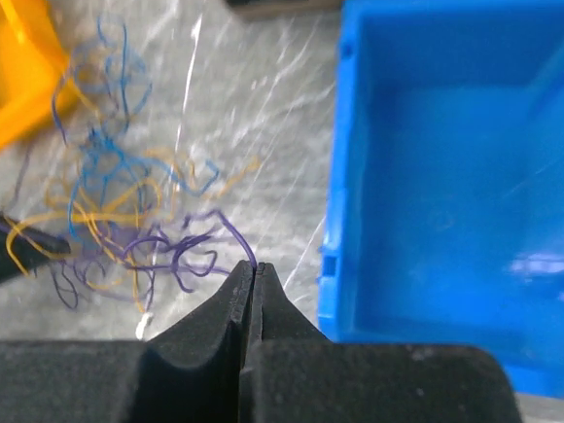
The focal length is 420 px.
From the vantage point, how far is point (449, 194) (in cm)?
34.1

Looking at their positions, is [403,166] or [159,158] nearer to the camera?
[403,166]

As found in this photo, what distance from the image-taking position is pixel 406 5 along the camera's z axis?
262mm

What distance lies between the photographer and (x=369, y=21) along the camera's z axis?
274mm

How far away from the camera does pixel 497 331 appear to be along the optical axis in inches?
12.52

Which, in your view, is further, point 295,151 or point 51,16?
point 51,16

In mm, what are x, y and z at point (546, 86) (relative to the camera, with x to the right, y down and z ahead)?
(189, -90, 305)

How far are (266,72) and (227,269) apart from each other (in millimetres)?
189

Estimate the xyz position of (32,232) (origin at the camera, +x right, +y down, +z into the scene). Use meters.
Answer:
(-0.210, 0.018, 0.346)

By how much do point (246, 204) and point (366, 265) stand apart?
4.70 inches

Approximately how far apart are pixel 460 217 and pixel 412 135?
0.077 meters

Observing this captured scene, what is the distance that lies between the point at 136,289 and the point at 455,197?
0.296m

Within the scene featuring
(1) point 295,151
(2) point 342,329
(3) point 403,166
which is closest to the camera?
(2) point 342,329

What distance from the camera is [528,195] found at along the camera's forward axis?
32.7 cm

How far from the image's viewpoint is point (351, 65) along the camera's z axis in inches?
10.36

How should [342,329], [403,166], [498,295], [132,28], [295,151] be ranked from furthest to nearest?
[132,28] → [295,151] → [403,166] → [498,295] → [342,329]

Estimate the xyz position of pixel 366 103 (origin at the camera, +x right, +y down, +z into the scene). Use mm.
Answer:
(64, -82, 324)

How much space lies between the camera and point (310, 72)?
390 mm

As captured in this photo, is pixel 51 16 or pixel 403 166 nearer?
pixel 403 166

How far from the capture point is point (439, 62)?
1.037 feet

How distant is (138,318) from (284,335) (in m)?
0.350

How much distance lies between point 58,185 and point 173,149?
136 mm

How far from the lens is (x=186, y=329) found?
84 mm
